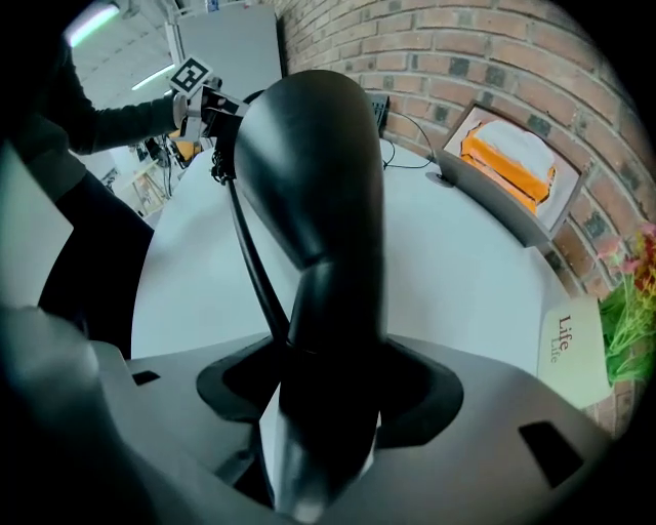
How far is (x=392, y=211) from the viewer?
0.613 ft

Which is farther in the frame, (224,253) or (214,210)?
(214,210)

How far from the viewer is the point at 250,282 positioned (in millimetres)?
141

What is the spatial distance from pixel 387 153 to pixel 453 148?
176mm

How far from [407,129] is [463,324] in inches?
18.15

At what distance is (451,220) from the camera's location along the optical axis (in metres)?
0.175

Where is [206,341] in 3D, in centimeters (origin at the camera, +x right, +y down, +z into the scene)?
(-11.3, 7.7, 11.1)

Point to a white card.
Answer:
(568, 345)

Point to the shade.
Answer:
(308, 153)

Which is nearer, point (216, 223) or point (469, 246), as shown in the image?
point (469, 246)

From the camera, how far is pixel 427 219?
17.6 centimetres

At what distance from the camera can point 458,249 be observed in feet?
0.485

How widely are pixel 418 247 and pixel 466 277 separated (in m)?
0.061

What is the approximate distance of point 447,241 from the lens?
0.510 ft

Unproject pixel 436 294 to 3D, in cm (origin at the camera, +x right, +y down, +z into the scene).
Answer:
(9.8, 3.2, 12.2)

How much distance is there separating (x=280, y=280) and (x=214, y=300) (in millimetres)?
74

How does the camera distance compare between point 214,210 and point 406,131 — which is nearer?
point 214,210

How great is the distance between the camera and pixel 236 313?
0.125m

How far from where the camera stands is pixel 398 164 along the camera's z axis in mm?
274
